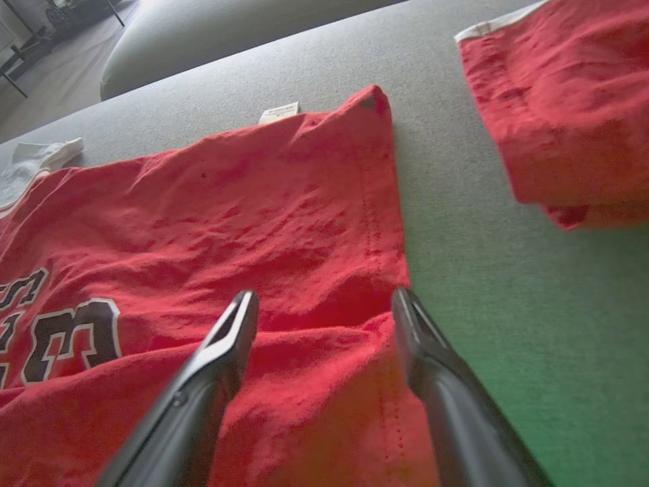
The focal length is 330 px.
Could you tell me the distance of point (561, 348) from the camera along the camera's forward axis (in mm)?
123

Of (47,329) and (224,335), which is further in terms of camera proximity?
(47,329)

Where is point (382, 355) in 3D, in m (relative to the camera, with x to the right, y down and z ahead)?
(0.021, 0.040, 0.118)

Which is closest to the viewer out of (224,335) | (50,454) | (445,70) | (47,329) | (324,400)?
(224,335)

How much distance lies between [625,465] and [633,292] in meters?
0.062

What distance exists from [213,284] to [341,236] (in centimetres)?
6.9

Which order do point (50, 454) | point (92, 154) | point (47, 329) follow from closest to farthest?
point (50, 454) → point (47, 329) → point (92, 154)

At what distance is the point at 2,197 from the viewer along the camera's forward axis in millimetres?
296

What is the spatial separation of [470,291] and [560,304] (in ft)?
0.110

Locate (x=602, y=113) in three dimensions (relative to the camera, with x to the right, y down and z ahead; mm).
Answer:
(95, -45, 117)

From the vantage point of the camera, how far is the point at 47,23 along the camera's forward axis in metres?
2.429

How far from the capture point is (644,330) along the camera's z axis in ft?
0.389

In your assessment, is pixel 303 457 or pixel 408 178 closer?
pixel 303 457

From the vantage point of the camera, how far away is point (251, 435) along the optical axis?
0.365 ft

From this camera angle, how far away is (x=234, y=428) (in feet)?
0.375

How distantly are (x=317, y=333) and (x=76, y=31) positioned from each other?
323.5 cm

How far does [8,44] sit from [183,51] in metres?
2.720

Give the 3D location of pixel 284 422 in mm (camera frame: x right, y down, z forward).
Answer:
(-14, 61, 110)

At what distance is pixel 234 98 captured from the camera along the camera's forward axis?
284 millimetres

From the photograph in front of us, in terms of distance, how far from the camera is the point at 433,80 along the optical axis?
0.731ft

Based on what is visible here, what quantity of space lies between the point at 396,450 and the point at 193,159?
0.195 meters

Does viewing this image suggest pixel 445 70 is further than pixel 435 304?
Yes

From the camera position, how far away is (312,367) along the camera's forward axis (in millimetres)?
126
